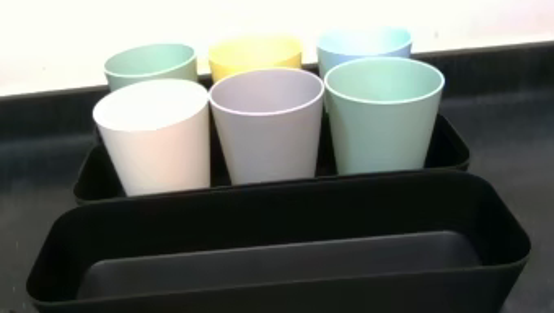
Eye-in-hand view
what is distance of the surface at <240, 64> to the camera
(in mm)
It's about 419mm away.

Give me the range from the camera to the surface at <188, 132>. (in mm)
Approximately 332mm.

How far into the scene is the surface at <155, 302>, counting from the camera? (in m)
0.257m from the camera.

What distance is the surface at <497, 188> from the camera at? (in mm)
385mm from the camera.

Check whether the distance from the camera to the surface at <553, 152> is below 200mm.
No.

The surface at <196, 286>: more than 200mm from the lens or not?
Yes.

